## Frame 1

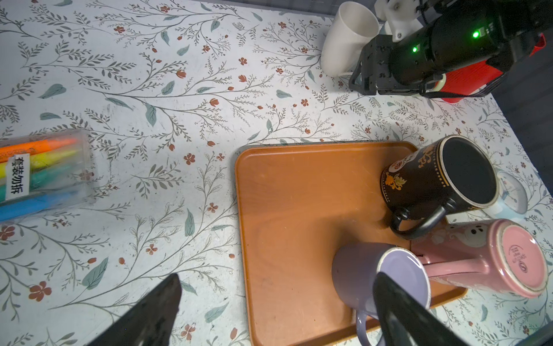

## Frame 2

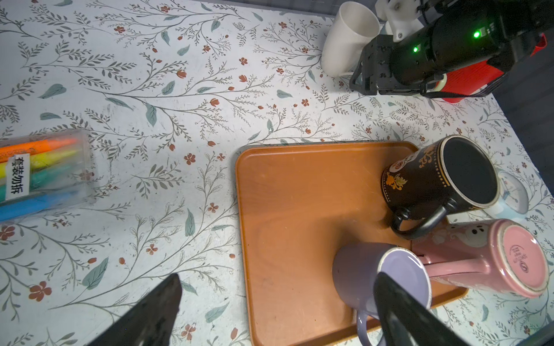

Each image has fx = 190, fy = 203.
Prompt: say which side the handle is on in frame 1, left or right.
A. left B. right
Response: B

